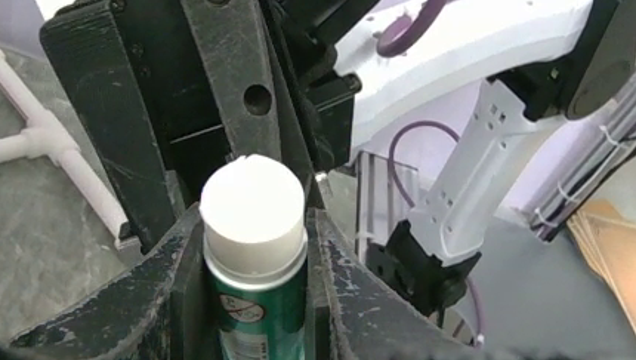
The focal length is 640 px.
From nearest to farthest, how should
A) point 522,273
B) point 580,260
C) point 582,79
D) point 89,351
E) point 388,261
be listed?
1. point 89,351
2. point 582,79
3. point 388,261
4. point 522,273
5. point 580,260

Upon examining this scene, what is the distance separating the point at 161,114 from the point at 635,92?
0.801 metres

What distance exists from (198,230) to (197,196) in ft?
0.302

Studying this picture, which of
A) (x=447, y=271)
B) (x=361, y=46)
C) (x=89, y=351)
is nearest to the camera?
(x=89, y=351)

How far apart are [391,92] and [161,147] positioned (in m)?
0.196

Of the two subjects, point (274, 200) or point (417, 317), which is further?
point (274, 200)

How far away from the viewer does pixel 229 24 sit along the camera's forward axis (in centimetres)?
18.2

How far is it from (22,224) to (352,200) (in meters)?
0.422

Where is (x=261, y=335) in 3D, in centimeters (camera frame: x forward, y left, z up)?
(12.7, 1.1, -3.0)

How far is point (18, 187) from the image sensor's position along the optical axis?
67.6 centimetres

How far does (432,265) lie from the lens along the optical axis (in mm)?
623

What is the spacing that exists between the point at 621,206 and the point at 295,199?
1.183 m

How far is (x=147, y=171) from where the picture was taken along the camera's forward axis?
18.1cm

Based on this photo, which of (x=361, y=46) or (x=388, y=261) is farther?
(x=388, y=261)

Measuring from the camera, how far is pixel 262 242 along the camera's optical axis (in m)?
0.104

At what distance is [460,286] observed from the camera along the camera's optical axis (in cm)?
64.9

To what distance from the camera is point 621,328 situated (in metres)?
0.899

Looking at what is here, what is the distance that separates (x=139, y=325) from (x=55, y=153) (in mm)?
685

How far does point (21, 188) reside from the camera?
0.675 metres

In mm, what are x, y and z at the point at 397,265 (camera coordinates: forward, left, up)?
(663, -80, -87)

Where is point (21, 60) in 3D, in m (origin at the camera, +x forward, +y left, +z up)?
(0.824, 0.395, 0.160)

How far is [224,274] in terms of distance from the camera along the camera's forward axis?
0.369 ft

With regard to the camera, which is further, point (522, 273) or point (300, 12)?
point (522, 273)
